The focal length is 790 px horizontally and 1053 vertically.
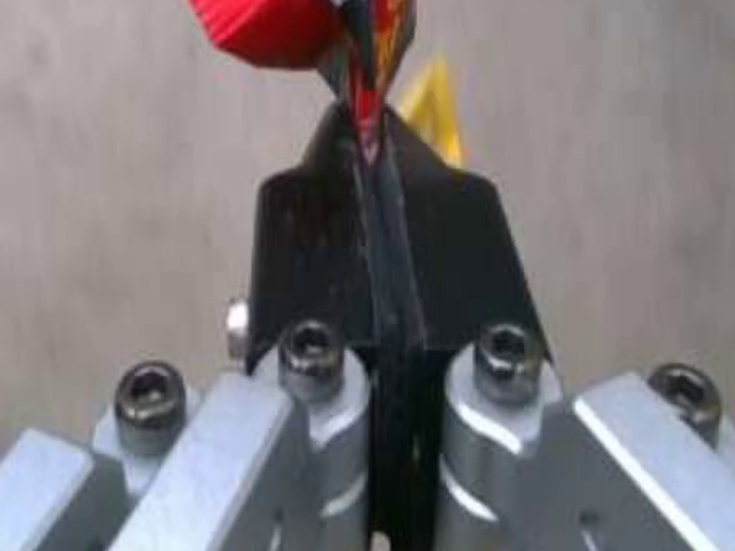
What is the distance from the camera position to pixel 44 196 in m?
0.478

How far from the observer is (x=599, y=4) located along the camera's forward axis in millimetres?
687

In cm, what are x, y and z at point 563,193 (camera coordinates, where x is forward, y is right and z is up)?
(56.4, 13.5, 4.4)

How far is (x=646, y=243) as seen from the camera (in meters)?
0.553

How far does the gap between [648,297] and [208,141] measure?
0.980ft

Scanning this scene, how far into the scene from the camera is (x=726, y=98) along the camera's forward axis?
64.8cm

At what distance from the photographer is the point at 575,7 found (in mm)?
679

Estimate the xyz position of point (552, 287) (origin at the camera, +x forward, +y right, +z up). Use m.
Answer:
(0.522, 0.116, -0.005)

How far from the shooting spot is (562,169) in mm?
577

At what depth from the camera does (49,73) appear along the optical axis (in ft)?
1.780

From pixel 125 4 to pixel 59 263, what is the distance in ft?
0.695

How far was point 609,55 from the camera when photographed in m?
0.652

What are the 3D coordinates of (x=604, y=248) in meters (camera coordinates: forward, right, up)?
(0.545, 0.156, 0.015)

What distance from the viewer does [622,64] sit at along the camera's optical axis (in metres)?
0.649

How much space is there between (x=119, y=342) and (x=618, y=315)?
12.06 inches

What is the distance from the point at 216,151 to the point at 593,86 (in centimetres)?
29.9
